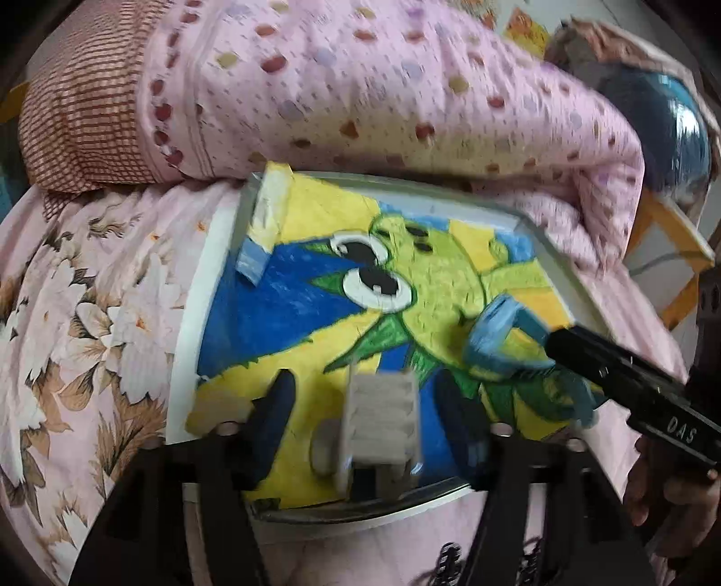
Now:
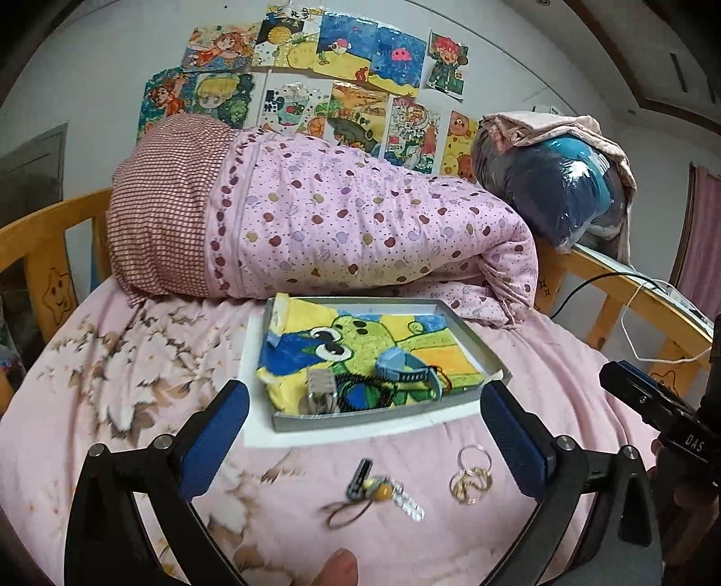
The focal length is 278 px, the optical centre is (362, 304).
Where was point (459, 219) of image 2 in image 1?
[587, 109]
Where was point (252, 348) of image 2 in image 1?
[208, 276]
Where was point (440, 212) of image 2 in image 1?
[563, 89]
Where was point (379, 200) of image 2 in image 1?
[472, 40]
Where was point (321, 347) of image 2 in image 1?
[353, 277]
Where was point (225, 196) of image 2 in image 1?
[190, 11]
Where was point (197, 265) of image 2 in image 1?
[126, 129]
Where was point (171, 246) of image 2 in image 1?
[89, 107]
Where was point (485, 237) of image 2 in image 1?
[608, 148]
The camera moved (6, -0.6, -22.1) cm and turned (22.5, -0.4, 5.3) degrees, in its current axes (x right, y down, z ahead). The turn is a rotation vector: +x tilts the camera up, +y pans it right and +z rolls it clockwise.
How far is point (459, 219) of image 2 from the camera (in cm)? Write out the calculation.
In image 1: (587, 109)
Lens distortion: too large to triangulate
Estimated depth ≈ 46.3 cm
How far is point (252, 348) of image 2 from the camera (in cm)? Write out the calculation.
In image 1: (208, 276)
Lens distortion: too large to triangulate
Estimated depth ≈ 39.2 cm
